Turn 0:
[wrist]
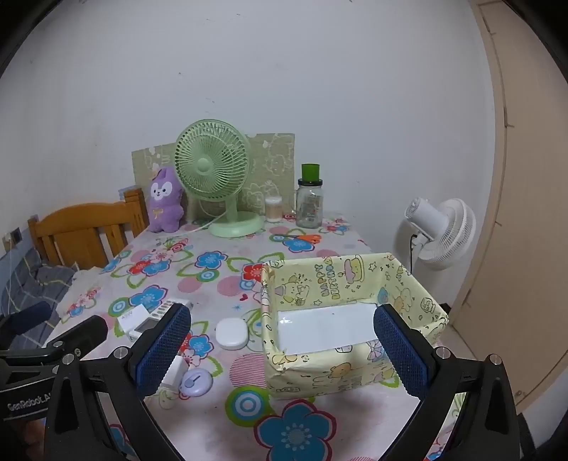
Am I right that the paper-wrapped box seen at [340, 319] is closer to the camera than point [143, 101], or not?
yep
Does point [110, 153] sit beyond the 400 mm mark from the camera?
yep
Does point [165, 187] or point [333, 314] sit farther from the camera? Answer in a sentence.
When point [165, 187] and point [333, 314] are compared by camera distance, the farther is point [165, 187].
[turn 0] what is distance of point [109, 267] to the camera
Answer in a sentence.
Point [109, 267] appears at a camera distance of 449 mm.
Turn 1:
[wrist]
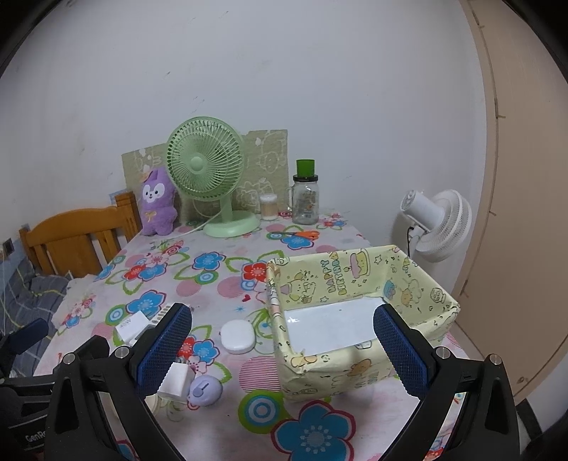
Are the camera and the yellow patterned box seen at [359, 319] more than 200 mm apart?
yep
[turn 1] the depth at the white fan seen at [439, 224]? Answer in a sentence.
The distance from the camera to the white fan seen at [439, 224] is 624 mm.
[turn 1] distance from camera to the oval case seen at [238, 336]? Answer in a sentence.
The range from the camera to the oval case seen at [238, 336] is 265 mm.
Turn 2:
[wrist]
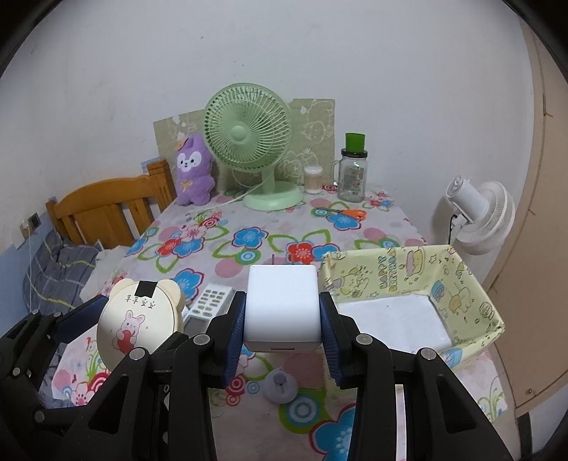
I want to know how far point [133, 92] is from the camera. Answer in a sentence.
In this image, the depth of point [133, 92] is roughly 488 mm.
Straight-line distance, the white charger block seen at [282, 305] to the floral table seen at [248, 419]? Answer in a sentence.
The actual distance between the white charger block seen at [282, 305] and the floral table seen at [248, 419] is close to 180 mm.
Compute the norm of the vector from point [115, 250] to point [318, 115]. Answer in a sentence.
The direct distance between point [115, 250] and point [318, 115] works out to 764 mm.
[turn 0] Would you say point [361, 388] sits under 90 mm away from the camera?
nope
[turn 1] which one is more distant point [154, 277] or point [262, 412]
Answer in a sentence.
Between point [154, 277] and point [262, 412], the more distant from the lens is point [154, 277].
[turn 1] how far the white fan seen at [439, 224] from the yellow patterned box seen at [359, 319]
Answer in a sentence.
The estimated distance from the yellow patterned box seen at [359, 319] to the white fan seen at [439, 224] is 582 mm.
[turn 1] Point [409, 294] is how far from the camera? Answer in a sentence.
Relative to the camera, point [409, 294] sits at a depth of 253 mm.
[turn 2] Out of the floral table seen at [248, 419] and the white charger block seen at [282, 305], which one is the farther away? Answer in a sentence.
In terms of distance to the camera, between the floral table seen at [248, 419] and the white charger block seen at [282, 305] the larger belongs to the floral table.
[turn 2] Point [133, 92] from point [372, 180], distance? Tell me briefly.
Straight-line distance, point [133, 92] to point [372, 180]: 896 mm.
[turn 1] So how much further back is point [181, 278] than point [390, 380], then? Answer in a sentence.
The distance from the camera to point [181, 278] exceeds that to point [390, 380] by 215 mm.
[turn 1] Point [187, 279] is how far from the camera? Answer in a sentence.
Along the camera's viewing axis, point [187, 279] is 409 mm out.
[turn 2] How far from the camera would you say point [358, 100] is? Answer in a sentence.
Relative to the camera, point [358, 100] sits at a depth of 529 mm.
